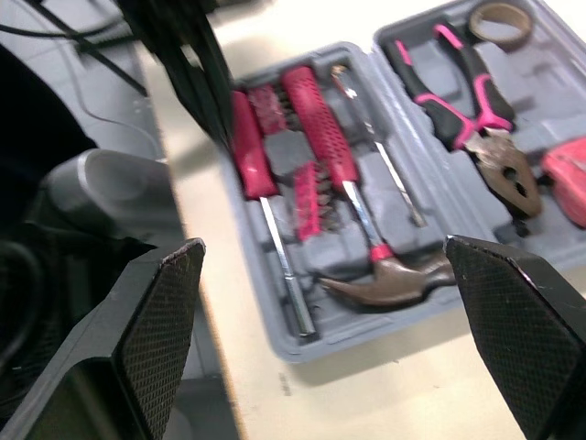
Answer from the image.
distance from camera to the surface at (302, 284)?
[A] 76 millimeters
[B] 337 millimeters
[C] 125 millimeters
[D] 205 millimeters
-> D
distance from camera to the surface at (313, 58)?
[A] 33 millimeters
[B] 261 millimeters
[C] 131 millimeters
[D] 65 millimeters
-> B
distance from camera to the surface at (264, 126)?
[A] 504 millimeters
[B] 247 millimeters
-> B
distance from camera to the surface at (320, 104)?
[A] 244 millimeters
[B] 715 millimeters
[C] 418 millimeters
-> A
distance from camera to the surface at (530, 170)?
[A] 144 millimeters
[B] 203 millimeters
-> B
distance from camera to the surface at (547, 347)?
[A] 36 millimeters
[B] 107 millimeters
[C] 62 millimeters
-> C
